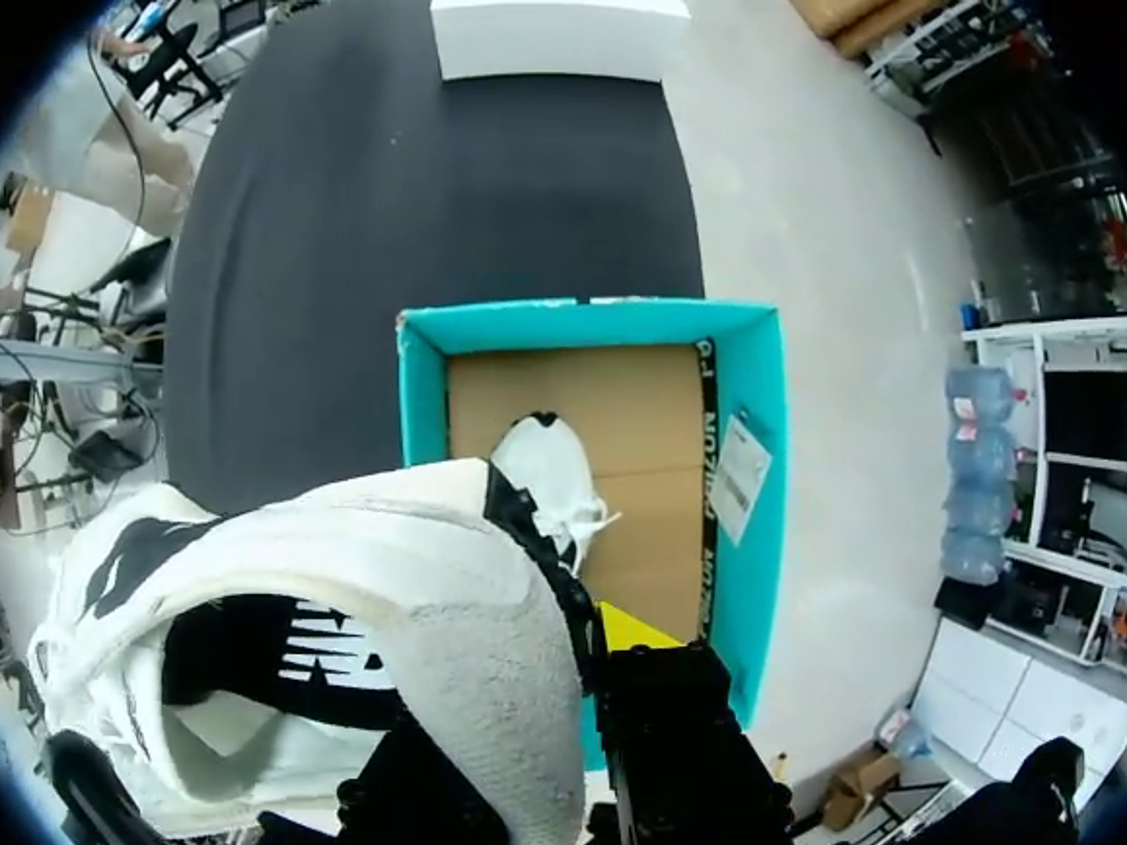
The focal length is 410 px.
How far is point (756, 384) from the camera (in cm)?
32.4
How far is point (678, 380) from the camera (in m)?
0.43
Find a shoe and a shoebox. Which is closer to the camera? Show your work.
Shoe: at (542, 458), depth ≈ 36.1 cm
Shoebox: at (668, 384), depth ≈ 42.7 cm
Comparison: 36.1 < 42.7
Closer: shoe
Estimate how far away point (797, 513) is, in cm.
135.0
